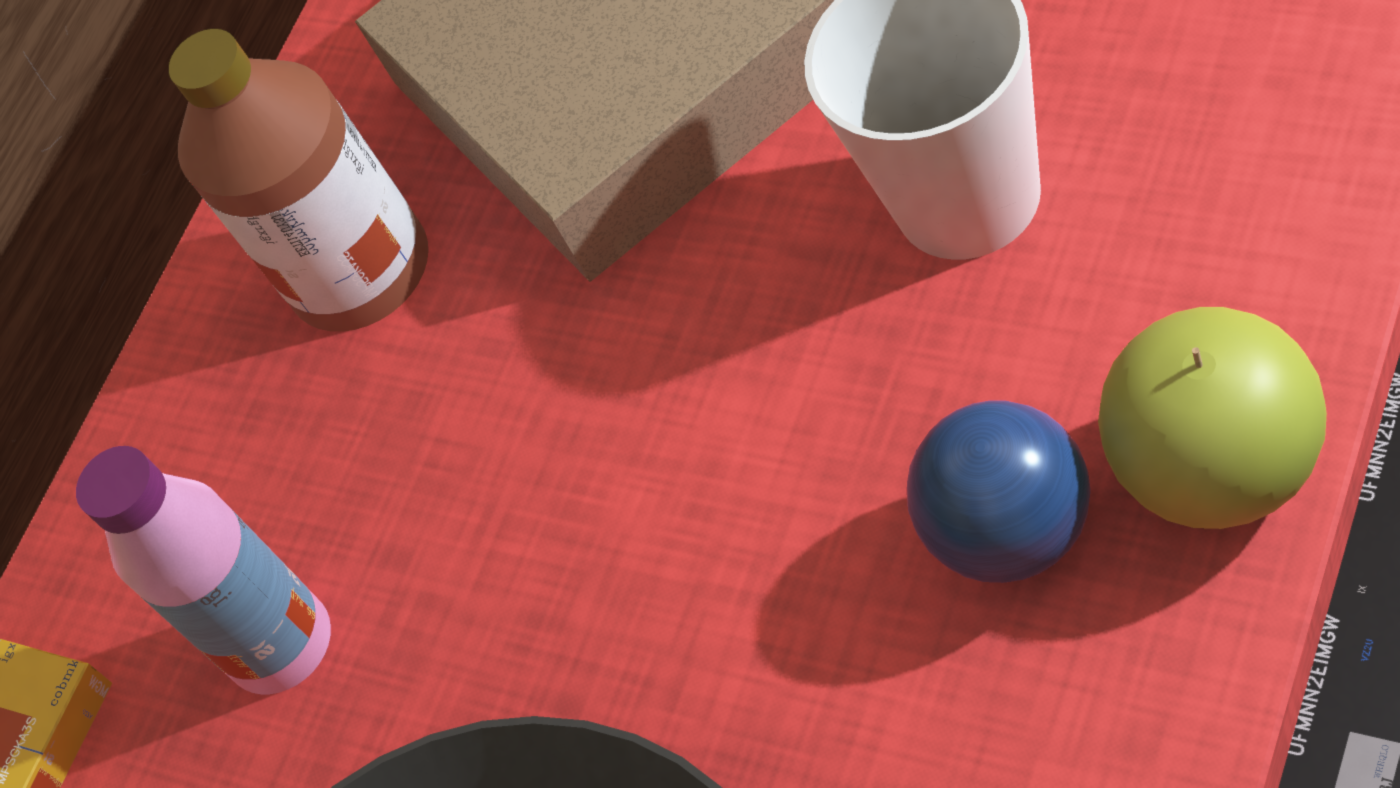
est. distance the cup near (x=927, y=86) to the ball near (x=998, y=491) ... 0.211m
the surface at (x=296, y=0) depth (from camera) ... 1.562m
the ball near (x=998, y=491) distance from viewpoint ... 0.863m
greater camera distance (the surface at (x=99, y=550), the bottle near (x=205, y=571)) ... the surface at (x=99, y=550)
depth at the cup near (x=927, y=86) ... 0.998m
